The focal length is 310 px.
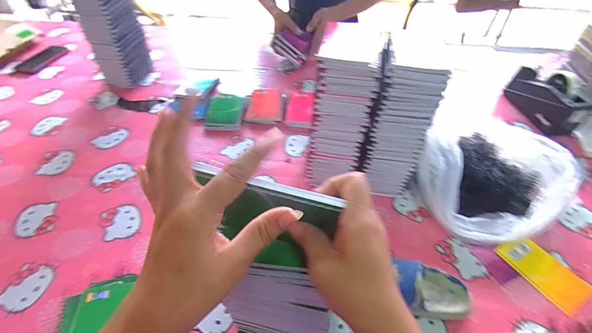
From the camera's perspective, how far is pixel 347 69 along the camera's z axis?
0.477 m

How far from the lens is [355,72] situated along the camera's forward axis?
478 mm

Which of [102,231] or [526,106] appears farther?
[526,106]

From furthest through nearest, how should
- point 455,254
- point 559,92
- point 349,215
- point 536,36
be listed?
point 536,36, point 559,92, point 455,254, point 349,215

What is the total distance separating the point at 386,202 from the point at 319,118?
23.3 centimetres

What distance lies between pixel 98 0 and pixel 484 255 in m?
0.998

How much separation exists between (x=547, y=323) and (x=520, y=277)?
0.240 ft

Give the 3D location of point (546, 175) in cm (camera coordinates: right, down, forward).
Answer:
(49.0, 1.9, 61.6)

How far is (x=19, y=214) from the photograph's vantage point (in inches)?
23.80

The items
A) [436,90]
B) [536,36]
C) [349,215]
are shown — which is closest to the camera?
[349,215]

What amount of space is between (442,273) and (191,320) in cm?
45.0

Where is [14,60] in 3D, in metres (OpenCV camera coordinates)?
(-0.882, -0.331, 0.971)

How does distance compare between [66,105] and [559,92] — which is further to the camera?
[66,105]

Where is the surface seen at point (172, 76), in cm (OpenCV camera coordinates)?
(-37.4, -27.4, 94.3)

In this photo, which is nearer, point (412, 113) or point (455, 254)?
point (412, 113)

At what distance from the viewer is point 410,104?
497mm

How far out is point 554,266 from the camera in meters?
0.542

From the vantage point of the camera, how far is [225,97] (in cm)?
83.1

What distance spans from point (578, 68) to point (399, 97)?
780mm

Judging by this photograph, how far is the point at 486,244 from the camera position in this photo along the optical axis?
53.5cm

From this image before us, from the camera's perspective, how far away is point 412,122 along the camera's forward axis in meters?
0.521

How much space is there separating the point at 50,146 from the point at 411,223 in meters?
0.829

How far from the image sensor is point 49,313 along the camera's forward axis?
1.575ft
